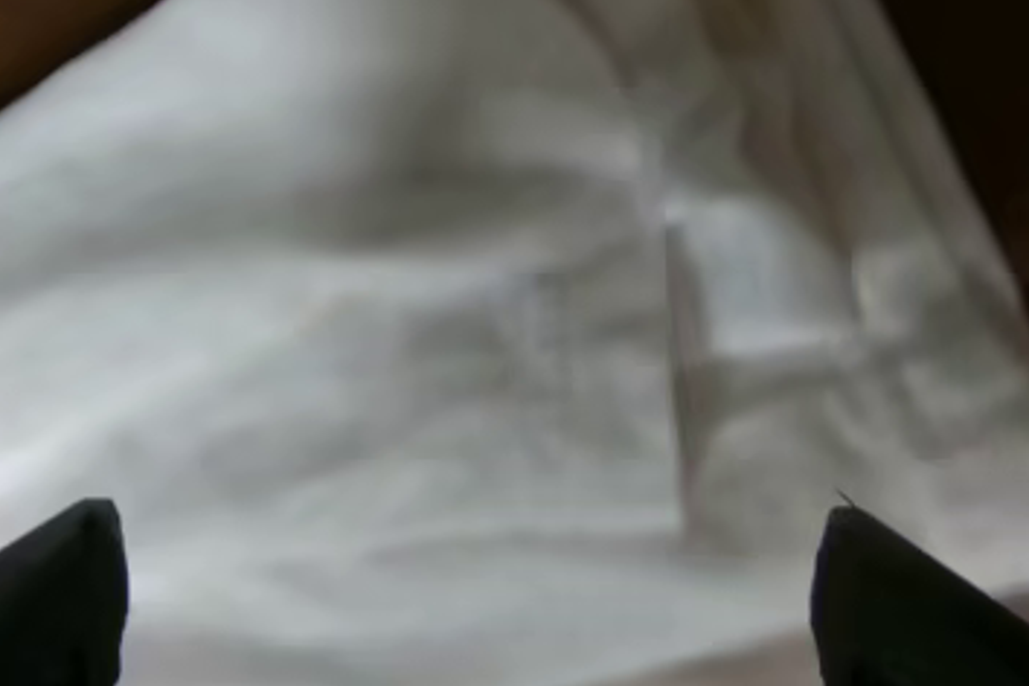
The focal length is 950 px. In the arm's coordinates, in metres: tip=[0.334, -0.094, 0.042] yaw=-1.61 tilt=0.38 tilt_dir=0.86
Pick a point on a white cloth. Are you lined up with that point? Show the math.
White cloth: at (457, 271)
Where the gripper would land: (578, 392)
Offset right in the picture ~ -0.021 m
Offset up in the picture ~ 0.017 m
Picture right, in the arm's axes = (cos(yaw), sin(yaw)) = (cos(-1.61), sin(-1.61)) = (-0.039, -0.999)
Picture up, in the arm's axes = (-sin(yaw), cos(yaw)) = (0.999, -0.039)
Move = offset right * picture right + offset up * picture up = -0.021 * (-0.039, -0.999) + 0.017 * (0.999, -0.039) = (0.018, 0.020) m
Target = tip + move = (0.334, -0.094) + (0.018, 0.020) = (0.352, -0.074) m
Length of the move = sqrt(0.018**2 + 0.020**2) = 0.027 m
Lined up (within 0.02 m)? 0.027 >= 0.02, so no
